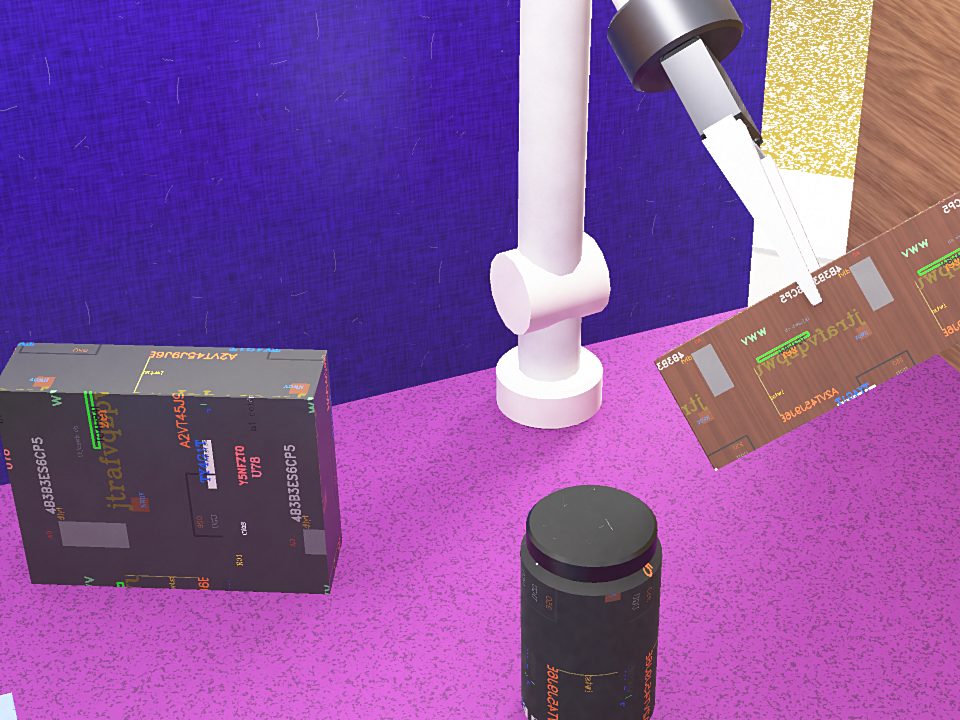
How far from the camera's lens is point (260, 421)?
3.503 ft

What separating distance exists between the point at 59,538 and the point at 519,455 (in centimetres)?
34.3

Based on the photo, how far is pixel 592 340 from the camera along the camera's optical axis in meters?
1.653

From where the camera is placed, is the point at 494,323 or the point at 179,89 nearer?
the point at 179,89

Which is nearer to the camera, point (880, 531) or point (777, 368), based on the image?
point (777, 368)

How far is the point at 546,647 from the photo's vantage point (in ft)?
3.219

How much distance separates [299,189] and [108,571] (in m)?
0.428

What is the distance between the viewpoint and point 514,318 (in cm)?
126.3

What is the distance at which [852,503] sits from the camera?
121.5 centimetres

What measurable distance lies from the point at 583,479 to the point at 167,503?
311mm

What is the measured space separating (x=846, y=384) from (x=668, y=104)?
2.186ft

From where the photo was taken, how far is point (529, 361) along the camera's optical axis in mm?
1288

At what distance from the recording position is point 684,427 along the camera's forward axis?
1.298 m

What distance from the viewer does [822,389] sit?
935 mm

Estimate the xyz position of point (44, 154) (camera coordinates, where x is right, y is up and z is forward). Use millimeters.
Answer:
(-344, 162, 1343)

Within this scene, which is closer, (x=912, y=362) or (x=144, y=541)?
(x=912, y=362)

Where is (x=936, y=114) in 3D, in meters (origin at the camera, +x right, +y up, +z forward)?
(0.351, 0.189, 1.309)
